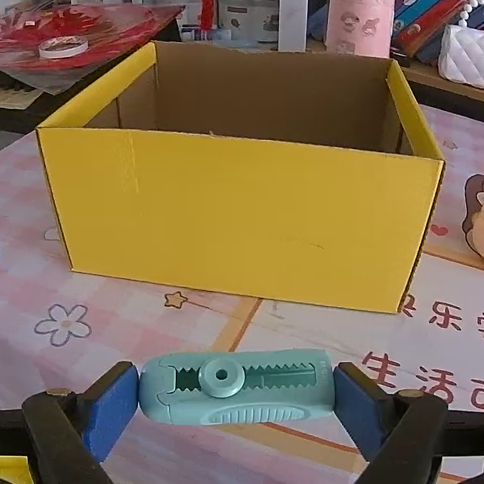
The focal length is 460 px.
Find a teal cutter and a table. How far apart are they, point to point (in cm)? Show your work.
Teal cutter: pixel (237, 393), depth ≈ 12.7 cm
Table: pixel (466, 346), depth ≈ 28.1 cm
Difference in the image plane ≈ 15.9 cm
Depth difference = 28.1 − 12.7 = 15.4 cm
Distance = √(difference in the image plane² + depth difference²) = √(15.9² + 15.4²) = 22.1 cm
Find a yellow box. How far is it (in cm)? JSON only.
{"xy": [244, 216], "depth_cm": 27.3}
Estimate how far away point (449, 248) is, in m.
0.360
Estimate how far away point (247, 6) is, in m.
0.799
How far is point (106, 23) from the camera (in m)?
0.716
